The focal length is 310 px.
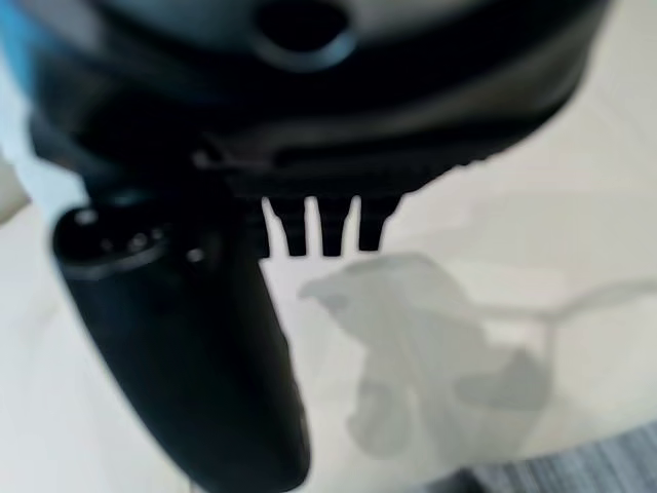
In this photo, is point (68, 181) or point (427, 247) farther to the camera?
point (427, 247)

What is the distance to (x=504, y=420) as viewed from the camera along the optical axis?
197 millimetres

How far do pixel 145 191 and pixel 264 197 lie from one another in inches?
1.01

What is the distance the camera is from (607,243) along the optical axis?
0.198m

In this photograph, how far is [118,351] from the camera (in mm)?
63

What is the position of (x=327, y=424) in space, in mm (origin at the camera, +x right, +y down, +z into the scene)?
(0, 123, 227)

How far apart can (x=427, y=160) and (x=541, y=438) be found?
0.697ft

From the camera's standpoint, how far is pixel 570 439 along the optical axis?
0.184m

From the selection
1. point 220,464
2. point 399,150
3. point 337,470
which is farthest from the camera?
point 337,470

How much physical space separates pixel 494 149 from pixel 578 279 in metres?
0.189

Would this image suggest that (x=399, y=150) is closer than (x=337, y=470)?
Yes

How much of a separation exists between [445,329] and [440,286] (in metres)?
0.031

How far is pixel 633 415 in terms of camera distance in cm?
17.6

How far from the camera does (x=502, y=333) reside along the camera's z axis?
0.206m

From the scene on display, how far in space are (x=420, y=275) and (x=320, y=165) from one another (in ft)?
0.620

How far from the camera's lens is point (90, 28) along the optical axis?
0.142 feet

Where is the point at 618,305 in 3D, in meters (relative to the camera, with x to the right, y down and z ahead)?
(0.178, 0.030, 0.189)

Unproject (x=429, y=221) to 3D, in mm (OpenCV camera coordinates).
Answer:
(79, -28, 241)

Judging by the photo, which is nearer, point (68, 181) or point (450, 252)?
point (68, 181)

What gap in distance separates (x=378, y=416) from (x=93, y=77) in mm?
233

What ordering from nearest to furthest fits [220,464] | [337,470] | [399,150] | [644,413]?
[399,150] < [220,464] < [644,413] < [337,470]

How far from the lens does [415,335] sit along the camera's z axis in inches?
8.86

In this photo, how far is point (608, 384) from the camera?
182mm
